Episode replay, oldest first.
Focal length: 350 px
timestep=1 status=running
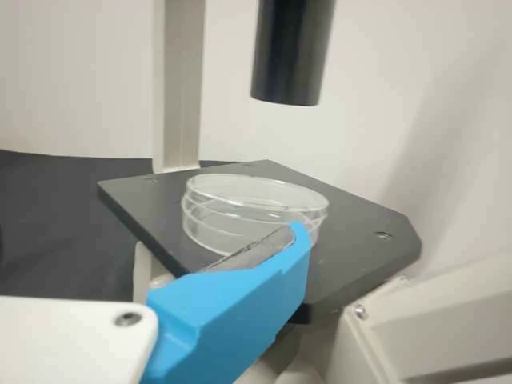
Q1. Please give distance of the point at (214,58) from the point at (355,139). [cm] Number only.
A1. 44.3

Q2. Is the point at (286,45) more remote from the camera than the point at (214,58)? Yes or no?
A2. No

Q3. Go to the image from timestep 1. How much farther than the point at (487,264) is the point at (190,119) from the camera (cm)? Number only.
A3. 20.7

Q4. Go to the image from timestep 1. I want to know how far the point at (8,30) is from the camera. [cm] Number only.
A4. 82.7

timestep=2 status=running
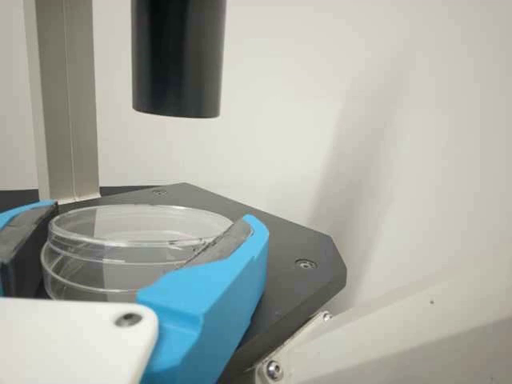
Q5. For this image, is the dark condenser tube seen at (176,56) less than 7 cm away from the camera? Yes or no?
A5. No

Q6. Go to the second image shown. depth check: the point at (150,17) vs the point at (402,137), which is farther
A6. point at (402,137)

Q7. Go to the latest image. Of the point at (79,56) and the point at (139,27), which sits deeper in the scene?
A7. point at (79,56)

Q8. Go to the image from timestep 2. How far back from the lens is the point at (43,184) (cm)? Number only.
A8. 28.5

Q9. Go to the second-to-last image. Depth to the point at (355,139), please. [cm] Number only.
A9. 45.5

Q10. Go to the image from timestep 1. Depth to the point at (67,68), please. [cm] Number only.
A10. 88.0

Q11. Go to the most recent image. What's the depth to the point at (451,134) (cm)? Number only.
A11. 26.9

